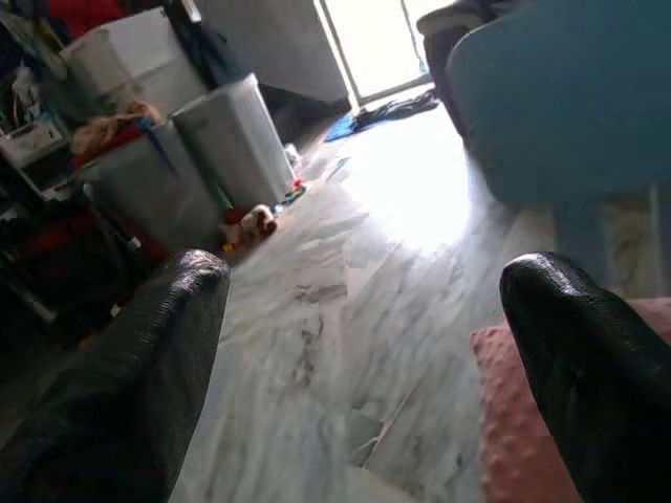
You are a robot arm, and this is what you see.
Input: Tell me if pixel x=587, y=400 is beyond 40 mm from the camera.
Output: yes
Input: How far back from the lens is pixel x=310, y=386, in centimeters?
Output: 104.4 cm
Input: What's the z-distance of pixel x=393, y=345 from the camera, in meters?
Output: 1.036 m
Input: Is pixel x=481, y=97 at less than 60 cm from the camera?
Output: yes
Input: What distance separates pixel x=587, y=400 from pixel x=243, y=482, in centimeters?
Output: 99.4 cm
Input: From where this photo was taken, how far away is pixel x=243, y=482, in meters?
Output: 0.910 m
